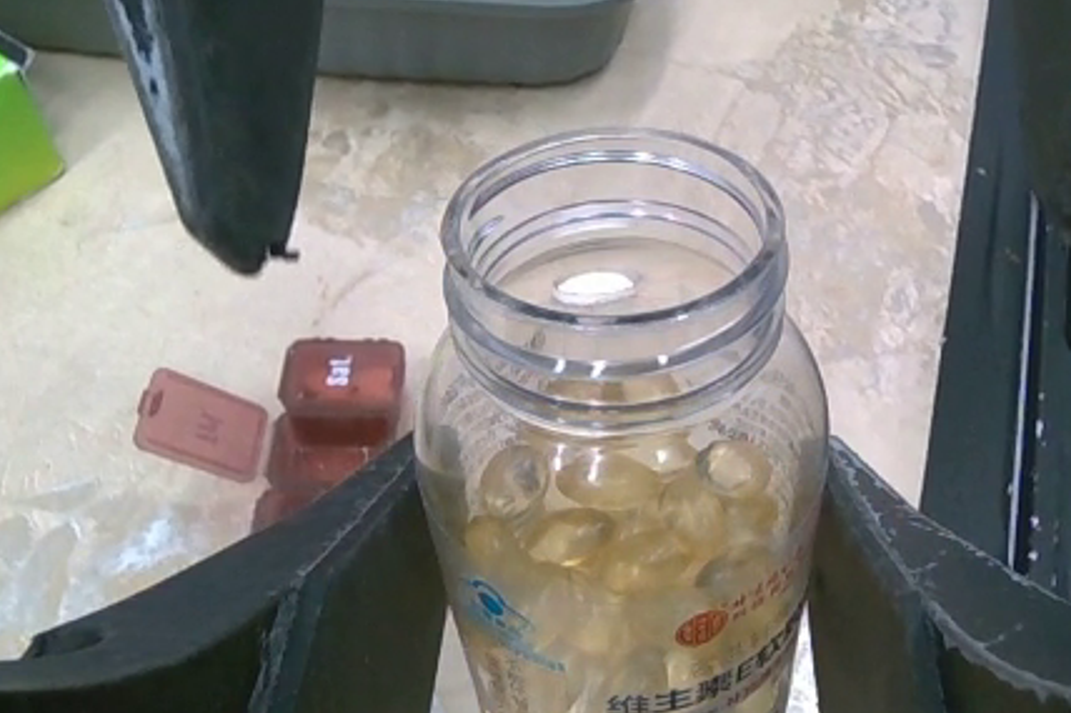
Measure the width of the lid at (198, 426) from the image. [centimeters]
2.4 centimeters

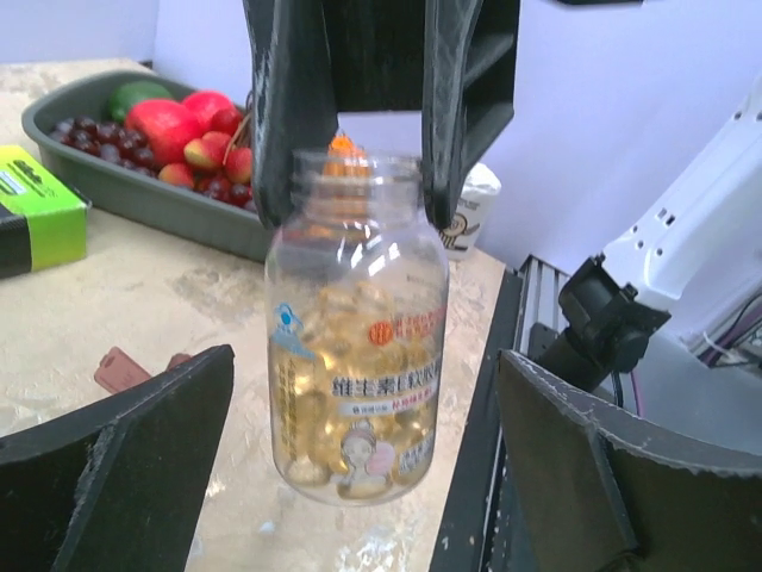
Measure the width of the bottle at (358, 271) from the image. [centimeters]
4.6 centimeters

